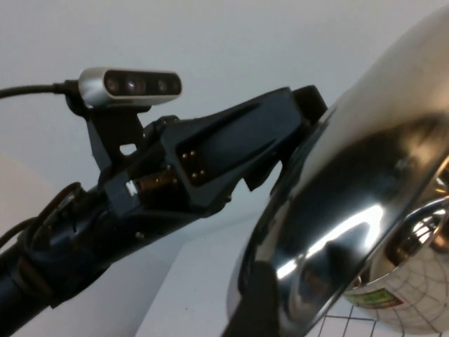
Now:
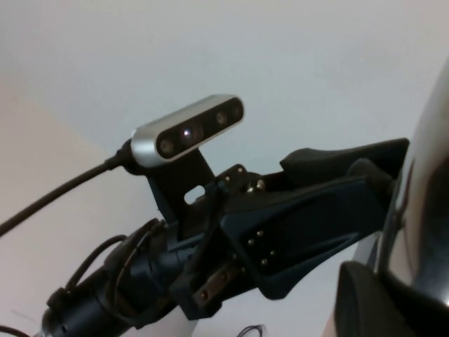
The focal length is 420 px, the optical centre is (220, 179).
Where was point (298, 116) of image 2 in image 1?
hidden
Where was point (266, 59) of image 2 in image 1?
[197, 64]
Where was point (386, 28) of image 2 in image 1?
[303, 35]
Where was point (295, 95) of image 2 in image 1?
[224, 102]
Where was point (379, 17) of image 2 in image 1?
[296, 24]
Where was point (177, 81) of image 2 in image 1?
hidden
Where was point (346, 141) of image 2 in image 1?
hidden
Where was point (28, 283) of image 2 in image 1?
out of view
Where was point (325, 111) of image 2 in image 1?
hidden
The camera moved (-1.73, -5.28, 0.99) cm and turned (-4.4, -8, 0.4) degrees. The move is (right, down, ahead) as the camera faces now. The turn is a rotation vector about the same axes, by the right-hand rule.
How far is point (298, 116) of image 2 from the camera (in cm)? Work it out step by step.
Same point in image 1: hidden, so can't triangulate
Depth by eye ≈ 74.2 cm
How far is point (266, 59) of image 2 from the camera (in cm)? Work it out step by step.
Same point in image 1: (197, 64)
Lens distortion: small
Without the rotation = (197, 64) rotated by (4.4, 8, -0.4) degrees = (255, 28)
Shift in y = 28 − 59 = -31 px
Pixels from centre = 28 − 179 = -151 px
Depth = (focal length × move down − pixels from centre × move ahead) ÷ shift = (420 × (-5.28) − (-151) × 0.99) ÷ (-31) = (-2217.6 − (-149.49)) ÷ (-31) = -2068.11 ÷ (-31) = 66.7 cm
